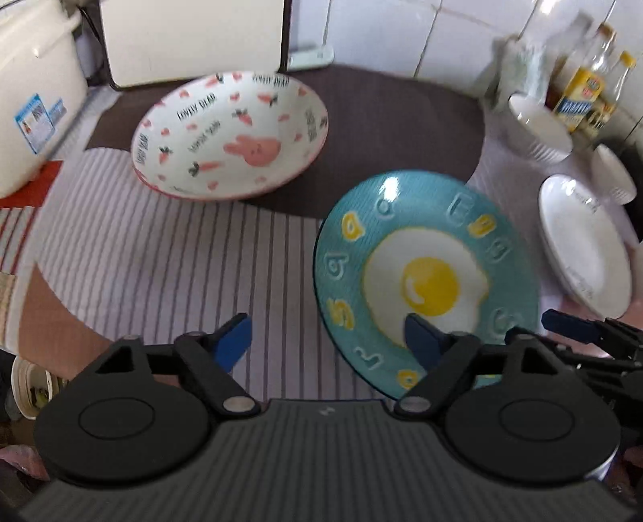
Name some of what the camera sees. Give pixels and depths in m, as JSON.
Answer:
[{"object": "teal egg plate", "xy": [426, 277], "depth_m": 0.229}, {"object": "rabbit plate", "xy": [231, 136], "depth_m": 0.277}]

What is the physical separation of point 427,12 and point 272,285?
15.89 inches

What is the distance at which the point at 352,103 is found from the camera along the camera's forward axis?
13.09 inches

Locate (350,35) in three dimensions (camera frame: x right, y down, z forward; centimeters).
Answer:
(3.7, -30.1, 34.2)

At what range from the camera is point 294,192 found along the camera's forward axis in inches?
10.25

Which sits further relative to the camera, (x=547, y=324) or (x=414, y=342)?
(x=547, y=324)

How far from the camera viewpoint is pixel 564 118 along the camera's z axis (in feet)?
1.149

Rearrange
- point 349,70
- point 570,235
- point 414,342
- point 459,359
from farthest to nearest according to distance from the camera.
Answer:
point 349,70
point 570,235
point 414,342
point 459,359

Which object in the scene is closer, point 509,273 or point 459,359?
point 459,359

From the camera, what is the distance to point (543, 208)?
26.1 cm

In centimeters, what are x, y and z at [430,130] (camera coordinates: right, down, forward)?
(12.9, -14.6, 33.0)

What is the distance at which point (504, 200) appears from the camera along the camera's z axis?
0.295 m

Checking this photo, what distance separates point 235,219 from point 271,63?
222 mm

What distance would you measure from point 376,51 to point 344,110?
14.5 cm

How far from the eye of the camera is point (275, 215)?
248 mm

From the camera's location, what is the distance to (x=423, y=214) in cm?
25.3

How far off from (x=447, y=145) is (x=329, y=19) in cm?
23.5

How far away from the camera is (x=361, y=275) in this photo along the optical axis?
0.223 meters
